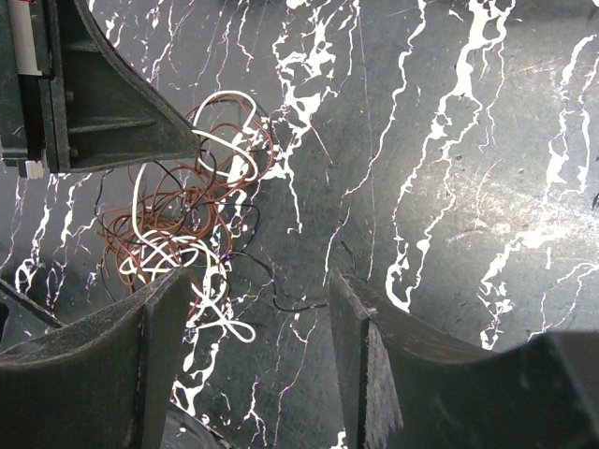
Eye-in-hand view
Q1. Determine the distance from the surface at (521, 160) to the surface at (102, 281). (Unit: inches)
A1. approx 12.8 in

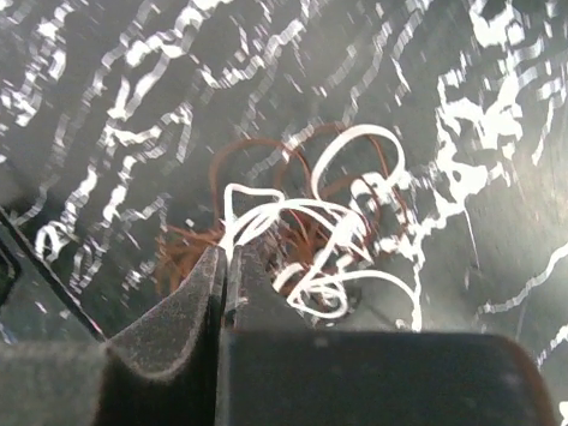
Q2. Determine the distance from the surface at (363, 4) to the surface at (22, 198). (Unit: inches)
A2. approx 12.7 in

